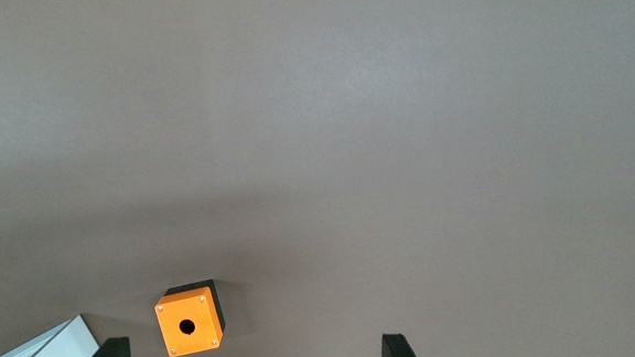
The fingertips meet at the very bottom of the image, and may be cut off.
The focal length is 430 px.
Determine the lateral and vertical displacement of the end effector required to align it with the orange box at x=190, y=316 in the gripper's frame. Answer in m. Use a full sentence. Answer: To center the orange box at x=190, y=316 on the tool axis, the gripper moves 0.114 m to the left and 0.164 m down.
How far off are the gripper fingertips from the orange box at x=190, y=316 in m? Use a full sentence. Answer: The separation between the fingertips and the orange box at x=190, y=316 measures 0.446 m.
